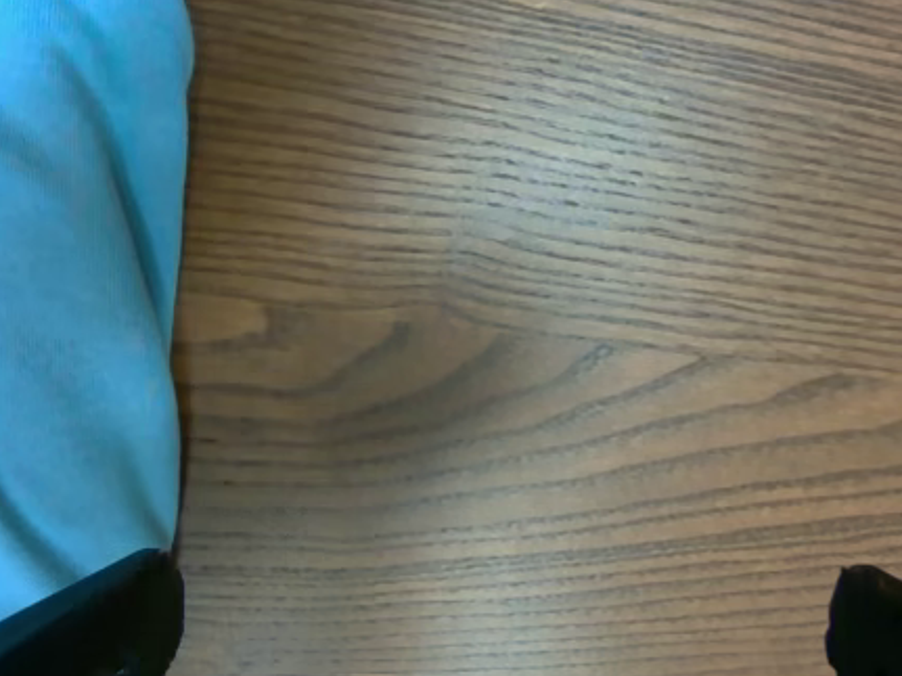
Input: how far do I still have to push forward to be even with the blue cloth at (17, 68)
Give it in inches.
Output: 3.7 inches
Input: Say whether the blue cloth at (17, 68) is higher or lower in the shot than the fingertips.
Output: higher
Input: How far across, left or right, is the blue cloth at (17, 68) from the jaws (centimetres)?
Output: 11.2 centimetres left
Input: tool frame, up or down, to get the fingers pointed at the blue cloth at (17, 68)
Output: up
